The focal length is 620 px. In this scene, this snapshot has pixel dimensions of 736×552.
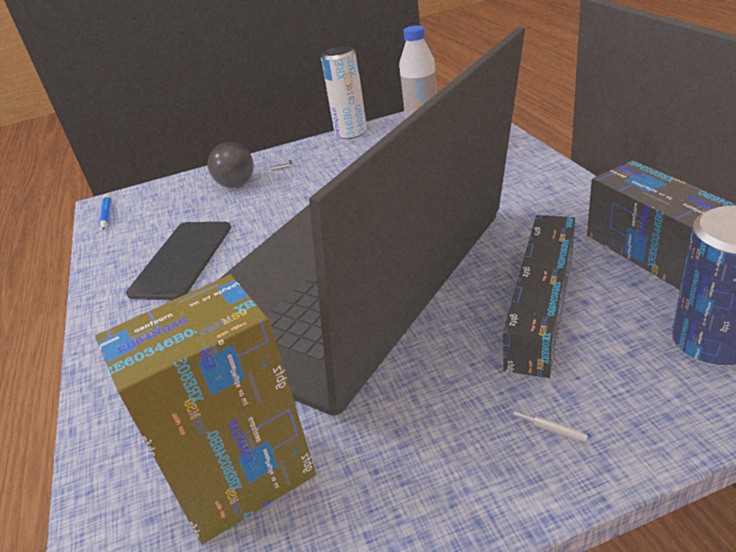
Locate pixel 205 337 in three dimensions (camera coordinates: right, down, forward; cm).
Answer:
(-10.1, 3.8, 38.5)

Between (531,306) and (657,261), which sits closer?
(531,306)

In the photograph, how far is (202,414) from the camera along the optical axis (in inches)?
15.69

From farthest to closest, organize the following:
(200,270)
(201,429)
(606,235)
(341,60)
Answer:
(341,60) > (200,270) > (606,235) > (201,429)

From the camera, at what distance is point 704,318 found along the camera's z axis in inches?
19.62

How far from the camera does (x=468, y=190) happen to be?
62.8 centimetres

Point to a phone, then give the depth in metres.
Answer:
(178, 261), 0.758 metres

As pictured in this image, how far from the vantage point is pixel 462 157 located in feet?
1.901

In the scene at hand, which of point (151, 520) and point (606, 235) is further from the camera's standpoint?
point (606, 235)

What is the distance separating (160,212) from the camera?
2.906ft

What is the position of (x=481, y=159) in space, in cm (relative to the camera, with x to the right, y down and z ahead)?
(11.6, -11.9, 63.0)

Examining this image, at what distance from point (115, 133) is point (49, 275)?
106.8cm

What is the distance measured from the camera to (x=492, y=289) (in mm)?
644

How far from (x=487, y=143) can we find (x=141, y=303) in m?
0.426

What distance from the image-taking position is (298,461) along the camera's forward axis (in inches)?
18.49

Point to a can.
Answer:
(344, 92)

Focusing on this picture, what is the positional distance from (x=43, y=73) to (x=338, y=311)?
0.860 meters

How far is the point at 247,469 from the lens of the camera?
44.3 centimetres

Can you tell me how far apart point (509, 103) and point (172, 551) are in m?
0.518

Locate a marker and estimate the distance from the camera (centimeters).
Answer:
[105, 212], 88.4 centimeters

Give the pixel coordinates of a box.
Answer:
(647, 217)
